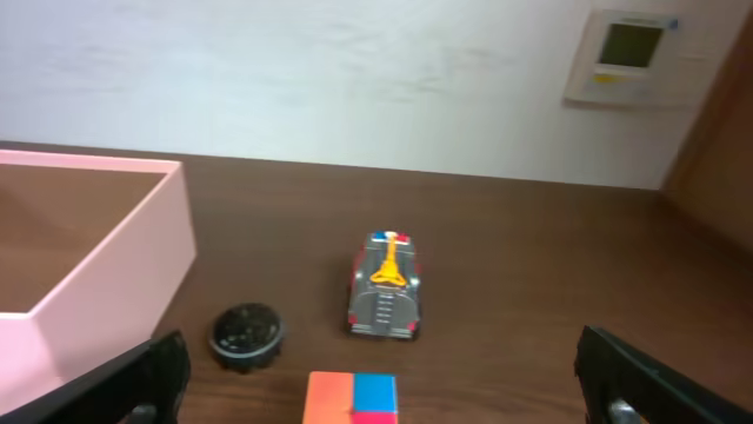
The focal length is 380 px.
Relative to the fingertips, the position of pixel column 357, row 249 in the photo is higher.
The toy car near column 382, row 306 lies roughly 6.9 inches from the fingertips.
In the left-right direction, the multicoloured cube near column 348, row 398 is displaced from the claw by 0.5 inches to the left.
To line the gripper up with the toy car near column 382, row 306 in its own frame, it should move 0.2 inches to the right and 4.0 inches down.
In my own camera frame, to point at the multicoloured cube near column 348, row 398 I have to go down.
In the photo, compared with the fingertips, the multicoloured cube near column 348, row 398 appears lower.
